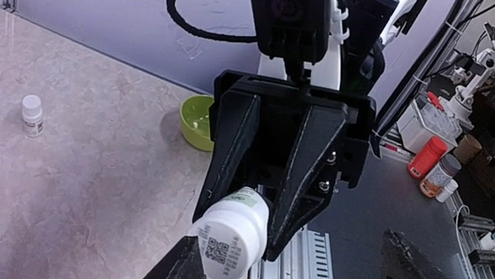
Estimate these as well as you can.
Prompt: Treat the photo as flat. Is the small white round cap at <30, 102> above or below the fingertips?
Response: Above.

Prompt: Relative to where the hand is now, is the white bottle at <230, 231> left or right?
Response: Left.

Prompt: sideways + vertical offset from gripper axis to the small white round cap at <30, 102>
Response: 363 mm to the left and 76 mm down.

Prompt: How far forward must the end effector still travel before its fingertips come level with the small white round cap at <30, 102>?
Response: 244 mm.

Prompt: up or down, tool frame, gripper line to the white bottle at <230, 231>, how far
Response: 2 mm up.

